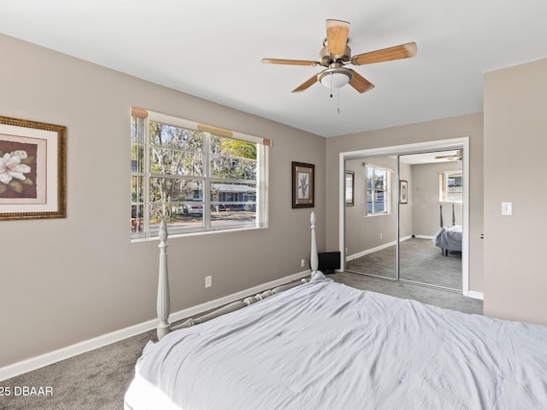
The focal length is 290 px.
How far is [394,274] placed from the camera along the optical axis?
14.6 feet

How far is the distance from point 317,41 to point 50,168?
7.46 feet

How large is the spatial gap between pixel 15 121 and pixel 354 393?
8.95 feet

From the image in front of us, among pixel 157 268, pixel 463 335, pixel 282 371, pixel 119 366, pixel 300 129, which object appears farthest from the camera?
pixel 300 129

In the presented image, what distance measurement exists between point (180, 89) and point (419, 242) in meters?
3.95

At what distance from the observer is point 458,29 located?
6.34 feet

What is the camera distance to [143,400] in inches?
47.9

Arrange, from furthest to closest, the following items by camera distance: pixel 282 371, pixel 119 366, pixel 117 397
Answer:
pixel 119 366
pixel 117 397
pixel 282 371

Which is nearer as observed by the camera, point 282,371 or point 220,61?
point 282,371

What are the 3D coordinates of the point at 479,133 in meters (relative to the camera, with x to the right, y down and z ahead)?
(2.67, -0.92, 3.62)

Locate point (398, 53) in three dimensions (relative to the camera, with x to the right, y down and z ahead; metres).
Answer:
(0.77, -0.93, 1.73)

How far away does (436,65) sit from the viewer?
2.45 meters

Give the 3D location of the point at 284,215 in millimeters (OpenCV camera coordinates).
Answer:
(167, 160, 4298)

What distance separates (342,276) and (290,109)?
2.76 m

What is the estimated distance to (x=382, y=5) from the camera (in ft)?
5.61

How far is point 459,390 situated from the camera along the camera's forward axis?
3.21 ft

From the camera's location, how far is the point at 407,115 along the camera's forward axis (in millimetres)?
3828

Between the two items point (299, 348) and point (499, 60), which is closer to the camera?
point (299, 348)

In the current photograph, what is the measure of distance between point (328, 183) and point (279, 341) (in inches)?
160

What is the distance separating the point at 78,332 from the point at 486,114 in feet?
13.2

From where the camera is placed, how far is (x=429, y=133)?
4044 millimetres

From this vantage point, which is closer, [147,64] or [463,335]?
[463,335]

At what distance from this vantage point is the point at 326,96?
3.13m
